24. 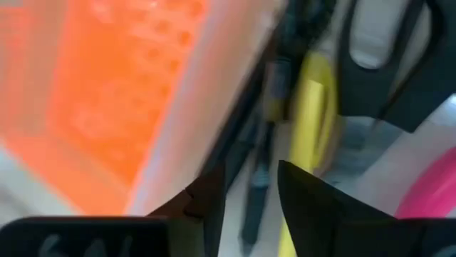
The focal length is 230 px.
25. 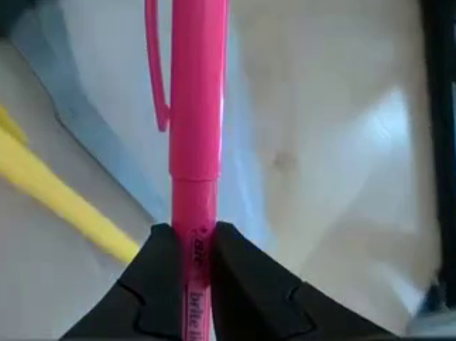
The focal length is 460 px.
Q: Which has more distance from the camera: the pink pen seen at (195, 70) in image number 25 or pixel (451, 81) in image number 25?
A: pixel (451, 81) in image number 25
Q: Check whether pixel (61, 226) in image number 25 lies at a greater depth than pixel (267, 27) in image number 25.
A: no
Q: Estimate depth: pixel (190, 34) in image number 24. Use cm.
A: 12.7 cm
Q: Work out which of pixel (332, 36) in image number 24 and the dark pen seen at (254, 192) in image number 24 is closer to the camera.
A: pixel (332, 36) in image number 24
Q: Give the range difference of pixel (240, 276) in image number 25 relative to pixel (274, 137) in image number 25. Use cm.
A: -16.4 cm
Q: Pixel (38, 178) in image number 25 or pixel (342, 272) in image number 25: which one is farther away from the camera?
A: pixel (342, 272) in image number 25
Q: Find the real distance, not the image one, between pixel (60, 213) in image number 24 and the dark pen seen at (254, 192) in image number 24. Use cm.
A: 19.1 cm
